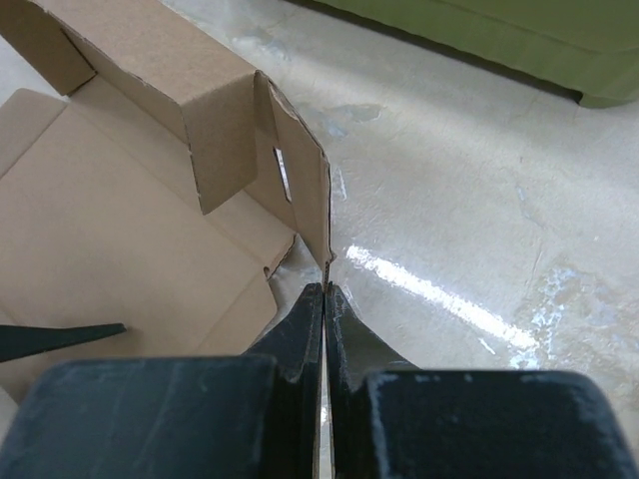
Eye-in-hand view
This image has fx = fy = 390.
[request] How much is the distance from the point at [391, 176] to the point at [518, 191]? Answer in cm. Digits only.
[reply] 8.2
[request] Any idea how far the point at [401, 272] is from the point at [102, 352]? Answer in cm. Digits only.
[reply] 19.6
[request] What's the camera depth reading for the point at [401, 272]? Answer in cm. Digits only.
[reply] 24.7
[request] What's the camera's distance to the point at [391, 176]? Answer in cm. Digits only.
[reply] 25.7
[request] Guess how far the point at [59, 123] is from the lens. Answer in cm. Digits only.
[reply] 27.5
